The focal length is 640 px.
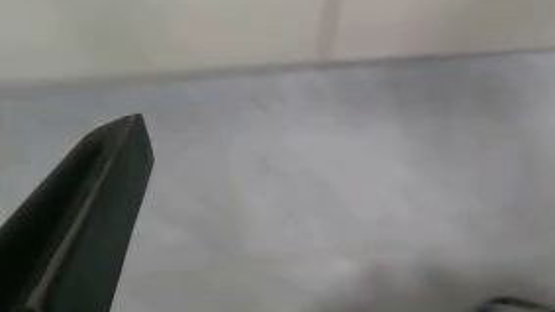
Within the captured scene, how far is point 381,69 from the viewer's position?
931 mm

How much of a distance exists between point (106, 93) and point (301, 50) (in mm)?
294

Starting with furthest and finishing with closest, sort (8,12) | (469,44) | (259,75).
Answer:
(259,75)
(469,44)
(8,12)

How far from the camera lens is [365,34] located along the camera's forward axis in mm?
763

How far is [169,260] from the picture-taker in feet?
2.739

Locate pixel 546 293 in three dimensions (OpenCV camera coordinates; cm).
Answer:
(35.6, 18.3, 82.0)

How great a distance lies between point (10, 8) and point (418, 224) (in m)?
0.545

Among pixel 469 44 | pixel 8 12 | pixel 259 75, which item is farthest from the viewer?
pixel 259 75

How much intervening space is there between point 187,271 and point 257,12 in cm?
34.2

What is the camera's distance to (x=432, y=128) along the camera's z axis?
90.1 cm

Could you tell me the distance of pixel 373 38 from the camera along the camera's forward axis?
0.770 meters

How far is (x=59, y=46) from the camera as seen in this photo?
2.367ft

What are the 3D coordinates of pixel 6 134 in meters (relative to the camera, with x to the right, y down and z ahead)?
(-0.353, -0.028, 0.879)

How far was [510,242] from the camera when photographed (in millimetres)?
844

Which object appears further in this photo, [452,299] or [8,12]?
[452,299]

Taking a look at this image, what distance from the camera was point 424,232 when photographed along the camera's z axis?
84.9 centimetres

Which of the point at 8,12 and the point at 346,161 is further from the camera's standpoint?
the point at 346,161

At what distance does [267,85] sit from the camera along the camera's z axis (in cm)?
92.0

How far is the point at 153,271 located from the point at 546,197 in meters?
0.539

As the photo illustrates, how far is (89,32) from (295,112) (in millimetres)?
310

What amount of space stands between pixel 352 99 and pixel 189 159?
0.243 m

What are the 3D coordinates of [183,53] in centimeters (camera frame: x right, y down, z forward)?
(-10.8, -11.8, 76.0)
